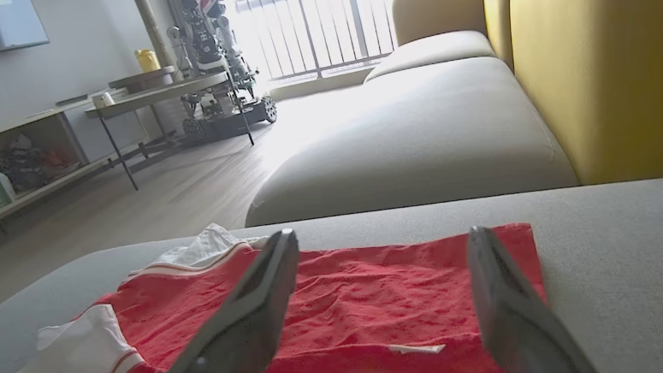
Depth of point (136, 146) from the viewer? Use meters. 3.01
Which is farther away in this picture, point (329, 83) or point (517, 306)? point (329, 83)
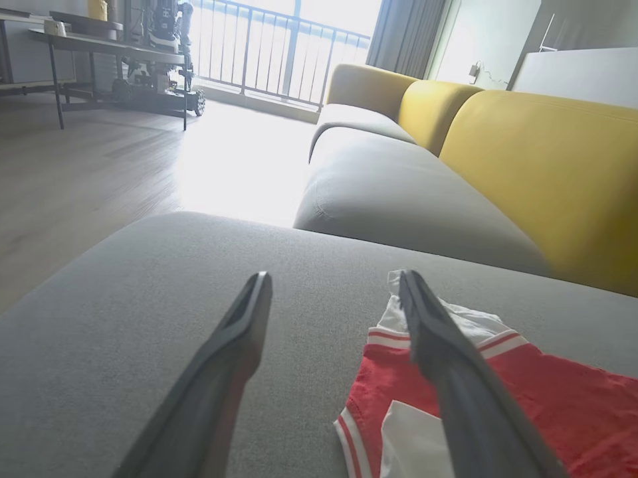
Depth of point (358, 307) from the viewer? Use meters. 0.33
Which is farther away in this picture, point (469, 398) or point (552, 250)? point (552, 250)
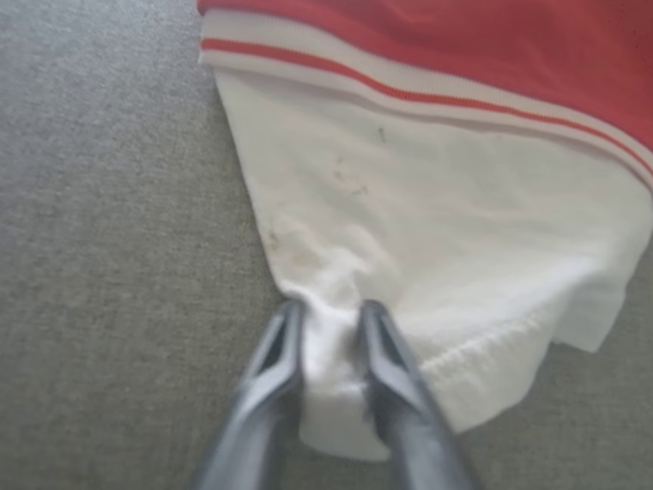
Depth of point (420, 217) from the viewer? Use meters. 0.12
